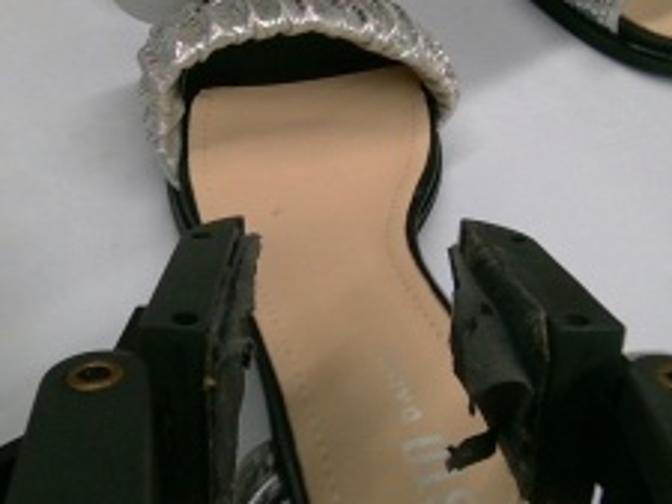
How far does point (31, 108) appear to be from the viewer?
20.2 centimetres

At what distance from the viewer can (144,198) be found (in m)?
0.193

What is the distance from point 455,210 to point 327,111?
0.172 feet

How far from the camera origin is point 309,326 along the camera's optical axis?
0.143m

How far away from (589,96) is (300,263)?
0.512 ft

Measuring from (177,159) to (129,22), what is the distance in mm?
79

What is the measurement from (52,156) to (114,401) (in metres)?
0.152

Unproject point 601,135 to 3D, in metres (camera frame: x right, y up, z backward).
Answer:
(0.098, 0.043, -0.245)

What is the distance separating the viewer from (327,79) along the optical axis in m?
0.213

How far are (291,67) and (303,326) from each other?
10.0 cm

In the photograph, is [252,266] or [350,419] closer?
[252,266]

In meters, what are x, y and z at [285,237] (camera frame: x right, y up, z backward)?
(-0.014, 0.004, -0.170)

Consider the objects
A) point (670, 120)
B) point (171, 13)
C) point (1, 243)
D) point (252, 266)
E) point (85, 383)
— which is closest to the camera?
point (85, 383)

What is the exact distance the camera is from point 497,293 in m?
0.089

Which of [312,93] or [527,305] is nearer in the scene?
[527,305]

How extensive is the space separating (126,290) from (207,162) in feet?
0.140

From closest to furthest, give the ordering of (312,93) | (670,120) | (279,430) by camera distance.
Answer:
(279,430) → (312,93) → (670,120)

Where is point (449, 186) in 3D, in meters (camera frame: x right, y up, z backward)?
(0.037, 0.022, -0.218)

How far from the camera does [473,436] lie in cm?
12.4

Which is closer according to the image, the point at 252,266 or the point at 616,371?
the point at 616,371

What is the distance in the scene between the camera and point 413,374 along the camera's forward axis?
13.5 centimetres

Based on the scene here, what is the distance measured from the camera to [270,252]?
164 mm

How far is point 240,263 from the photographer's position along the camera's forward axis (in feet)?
0.313
